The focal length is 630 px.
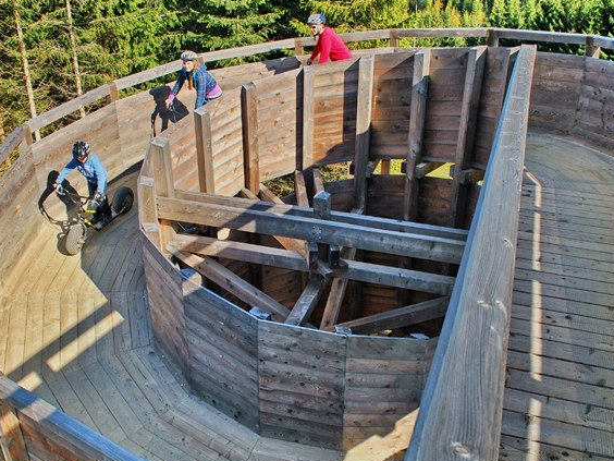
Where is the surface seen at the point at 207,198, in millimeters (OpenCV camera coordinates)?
(-1122, -356, 7108)

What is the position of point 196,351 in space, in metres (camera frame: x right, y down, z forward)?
(-1.08, 1.18, 6.18)

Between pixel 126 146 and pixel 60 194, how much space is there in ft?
5.80

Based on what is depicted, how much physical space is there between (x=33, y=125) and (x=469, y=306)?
292 inches

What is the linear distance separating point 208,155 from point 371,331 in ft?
10.1

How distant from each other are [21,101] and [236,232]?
17621mm

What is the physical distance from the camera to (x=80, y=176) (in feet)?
29.9

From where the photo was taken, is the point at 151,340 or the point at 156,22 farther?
the point at 156,22

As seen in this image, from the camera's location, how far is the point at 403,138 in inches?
409

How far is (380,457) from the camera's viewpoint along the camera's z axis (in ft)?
19.4

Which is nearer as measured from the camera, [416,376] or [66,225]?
[416,376]

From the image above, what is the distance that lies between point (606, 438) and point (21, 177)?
22.8 feet

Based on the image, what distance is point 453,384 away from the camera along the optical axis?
1.71 m

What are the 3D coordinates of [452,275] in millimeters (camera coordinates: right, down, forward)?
(2555, 784, 11148)

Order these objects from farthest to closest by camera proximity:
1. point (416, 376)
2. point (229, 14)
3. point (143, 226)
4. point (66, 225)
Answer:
1. point (229, 14)
2. point (66, 225)
3. point (143, 226)
4. point (416, 376)

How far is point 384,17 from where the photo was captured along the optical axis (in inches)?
878

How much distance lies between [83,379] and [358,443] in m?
2.83

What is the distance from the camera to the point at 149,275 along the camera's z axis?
22.2 feet

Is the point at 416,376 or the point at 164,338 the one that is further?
the point at 164,338

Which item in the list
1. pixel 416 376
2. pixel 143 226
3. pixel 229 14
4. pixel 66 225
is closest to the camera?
pixel 416 376

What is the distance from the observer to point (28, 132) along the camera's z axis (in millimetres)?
8036

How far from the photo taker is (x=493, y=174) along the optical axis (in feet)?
11.1

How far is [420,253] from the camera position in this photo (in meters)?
5.95
